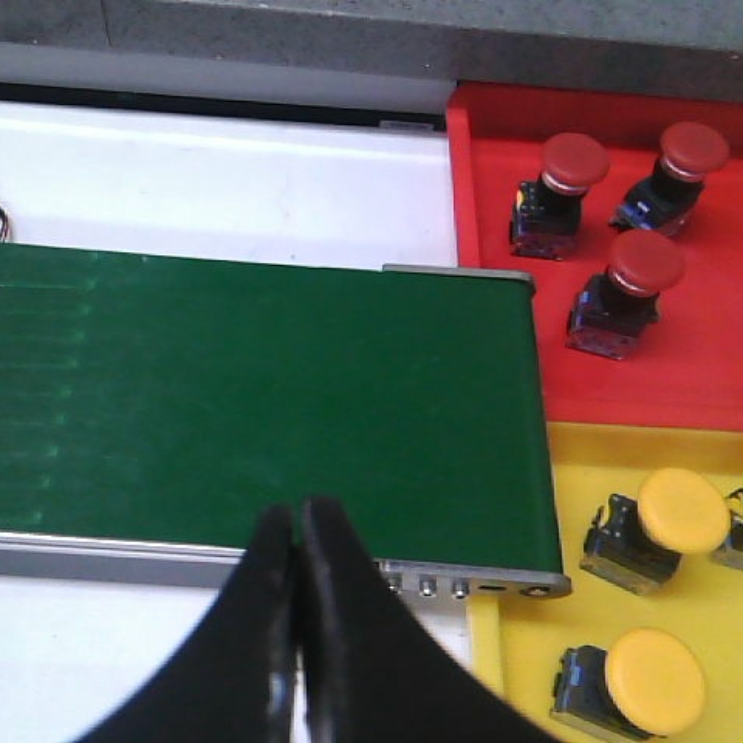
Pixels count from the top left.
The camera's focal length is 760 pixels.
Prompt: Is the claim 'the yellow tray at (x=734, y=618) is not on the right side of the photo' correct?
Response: no

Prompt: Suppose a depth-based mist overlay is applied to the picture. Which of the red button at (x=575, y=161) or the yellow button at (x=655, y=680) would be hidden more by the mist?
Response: the red button

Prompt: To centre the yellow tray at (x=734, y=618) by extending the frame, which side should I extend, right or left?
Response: right

